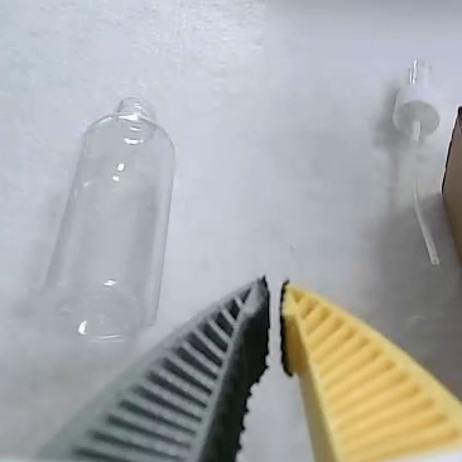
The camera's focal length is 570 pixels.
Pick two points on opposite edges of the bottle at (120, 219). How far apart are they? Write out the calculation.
Physical size ≈ 4.9 cm
Endpoints: (64, 212), (167, 226)
Size in pixels = √((167 − 64)² + (226 − 212)²) = 104 px
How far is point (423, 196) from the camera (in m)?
0.27
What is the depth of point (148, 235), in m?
0.25
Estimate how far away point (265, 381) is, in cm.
20.7
